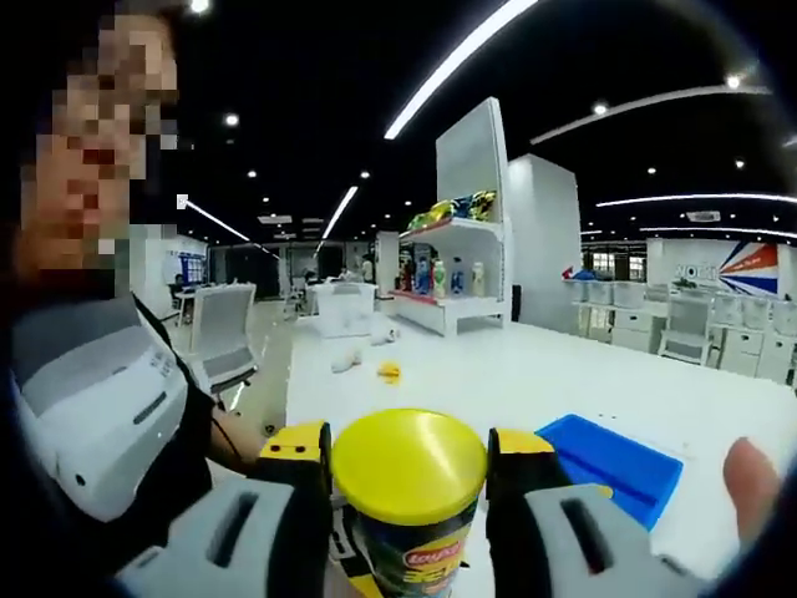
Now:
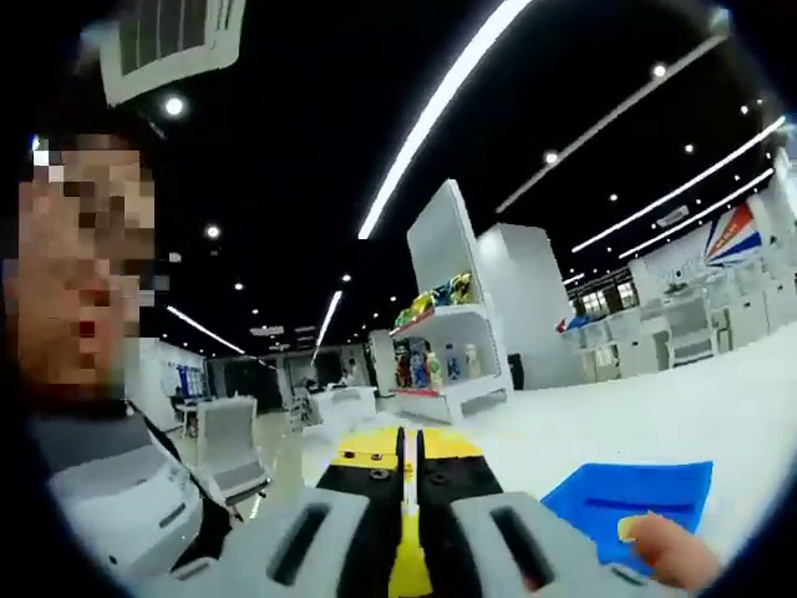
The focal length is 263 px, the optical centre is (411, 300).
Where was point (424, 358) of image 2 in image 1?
[430, 265]
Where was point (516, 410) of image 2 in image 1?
[510, 340]
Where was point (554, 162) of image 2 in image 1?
[602, 115]
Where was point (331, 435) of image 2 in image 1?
[324, 326]
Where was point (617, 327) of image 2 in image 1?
[620, 294]
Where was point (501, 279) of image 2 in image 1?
[522, 210]
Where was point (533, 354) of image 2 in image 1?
[535, 290]
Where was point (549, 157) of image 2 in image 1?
[599, 108]
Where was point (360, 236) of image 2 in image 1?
[387, 135]
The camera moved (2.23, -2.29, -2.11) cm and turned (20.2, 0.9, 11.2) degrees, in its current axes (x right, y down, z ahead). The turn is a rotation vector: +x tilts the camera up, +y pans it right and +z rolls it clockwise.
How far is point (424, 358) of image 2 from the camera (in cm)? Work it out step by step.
In image 1: (430, 265)
Lens distortion: small
Corrected for the turn = (430, 265) rotated by (-20.2, -0.9, -11.2) degrees = (428, 356)
Parallax in x = 428 - 424 = 4 px, too small to triangulate
Depth: about 136.8 cm
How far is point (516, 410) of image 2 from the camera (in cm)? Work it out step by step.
In image 1: (510, 340)
Lens distortion: too large to triangulate
Depth: about 101.4 cm
